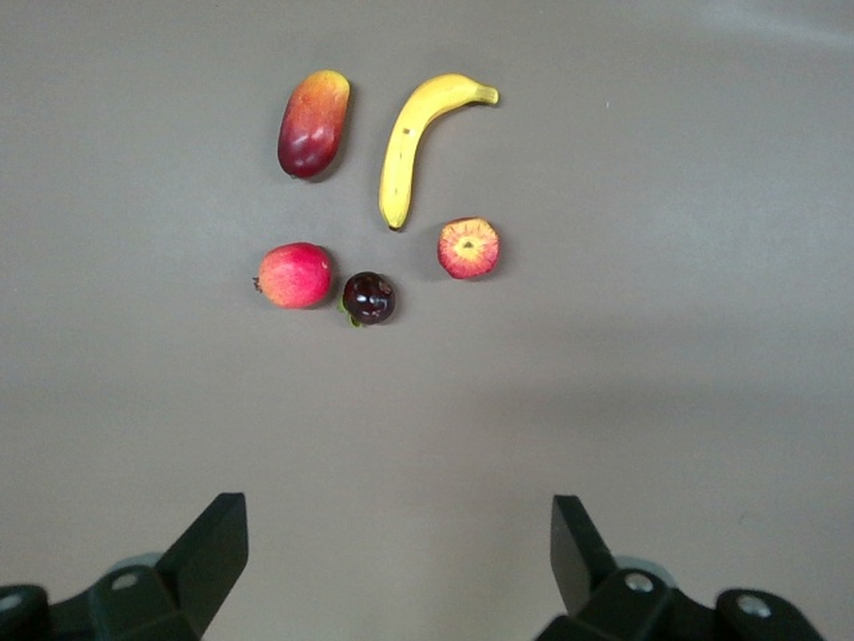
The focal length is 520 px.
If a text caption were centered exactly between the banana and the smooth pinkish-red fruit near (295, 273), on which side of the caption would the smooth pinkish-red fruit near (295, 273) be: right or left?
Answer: Left
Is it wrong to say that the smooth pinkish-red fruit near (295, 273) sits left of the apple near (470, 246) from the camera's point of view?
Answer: No
